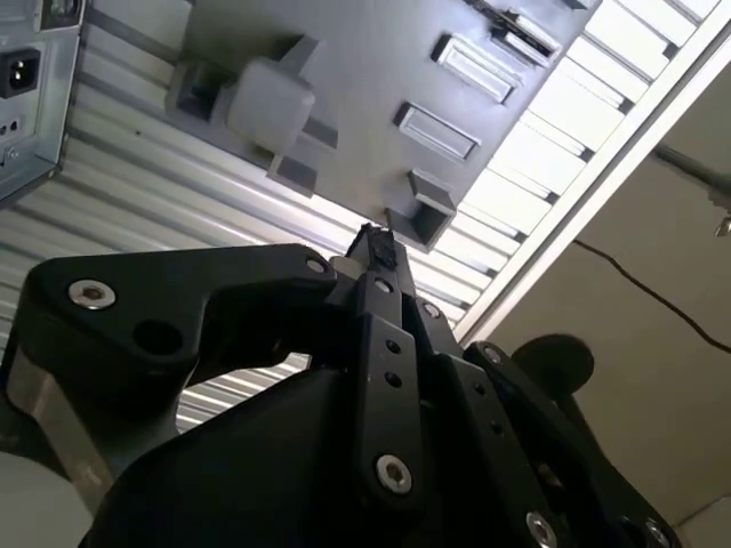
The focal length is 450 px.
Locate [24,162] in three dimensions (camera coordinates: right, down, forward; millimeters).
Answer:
(-225, -73, 296)

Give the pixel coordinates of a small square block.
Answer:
(425, 210)

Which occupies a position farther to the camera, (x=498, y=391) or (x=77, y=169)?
(x=77, y=169)

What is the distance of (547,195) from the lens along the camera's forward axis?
1.164 ft

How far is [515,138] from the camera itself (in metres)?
0.325

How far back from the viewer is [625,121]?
1.055 ft

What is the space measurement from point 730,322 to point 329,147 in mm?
1775

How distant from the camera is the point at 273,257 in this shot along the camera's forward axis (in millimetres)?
101

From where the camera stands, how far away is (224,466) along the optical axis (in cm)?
6.0

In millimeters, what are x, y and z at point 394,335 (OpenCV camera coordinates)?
(6, 13, 96)

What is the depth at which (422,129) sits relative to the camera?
0.306m

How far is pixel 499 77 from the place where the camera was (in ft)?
0.943

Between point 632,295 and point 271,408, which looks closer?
point 271,408

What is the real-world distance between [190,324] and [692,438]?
236.4cm

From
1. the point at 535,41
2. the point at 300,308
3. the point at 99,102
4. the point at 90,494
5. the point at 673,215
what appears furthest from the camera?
the point at 673,215

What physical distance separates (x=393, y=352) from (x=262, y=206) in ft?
0.908

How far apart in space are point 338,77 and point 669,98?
23.3 centimetres

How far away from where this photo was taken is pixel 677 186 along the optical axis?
1218 millimetres
